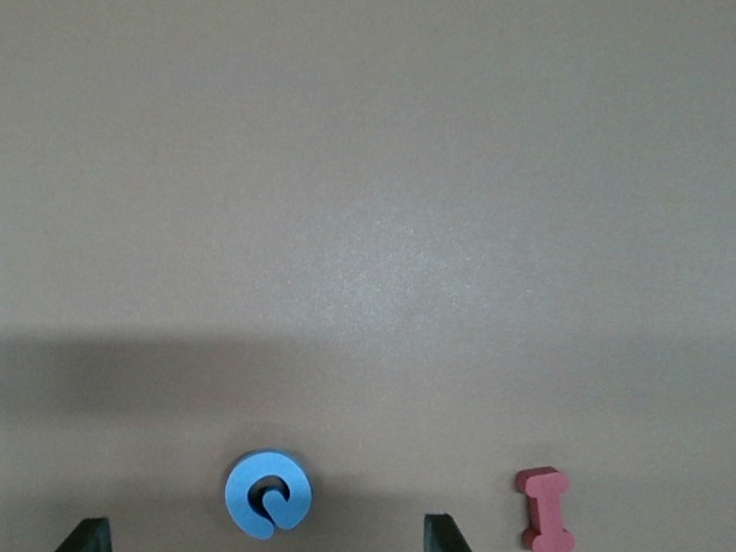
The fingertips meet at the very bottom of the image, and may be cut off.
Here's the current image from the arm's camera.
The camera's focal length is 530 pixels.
1. How far the fingers are from the blue curled letter at (269, 495), in millimeters? Number only.
33
